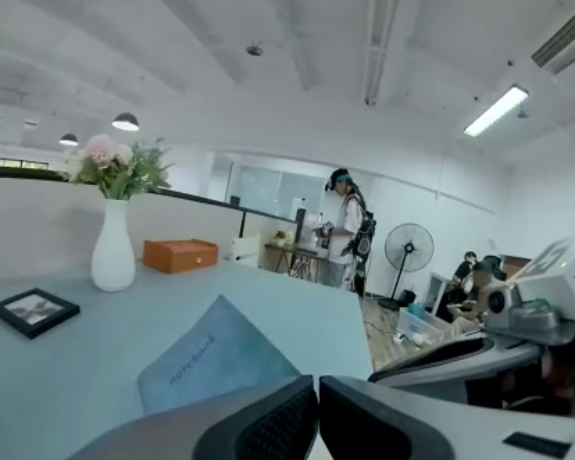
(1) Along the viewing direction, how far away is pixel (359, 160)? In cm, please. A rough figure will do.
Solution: 348
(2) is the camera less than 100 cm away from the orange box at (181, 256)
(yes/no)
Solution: yes
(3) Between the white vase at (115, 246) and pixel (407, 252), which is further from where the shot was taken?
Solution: pixel (407, 252)
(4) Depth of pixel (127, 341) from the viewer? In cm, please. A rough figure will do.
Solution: 26
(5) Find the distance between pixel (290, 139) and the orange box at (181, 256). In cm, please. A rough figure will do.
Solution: 358
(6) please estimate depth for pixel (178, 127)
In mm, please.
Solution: 4258
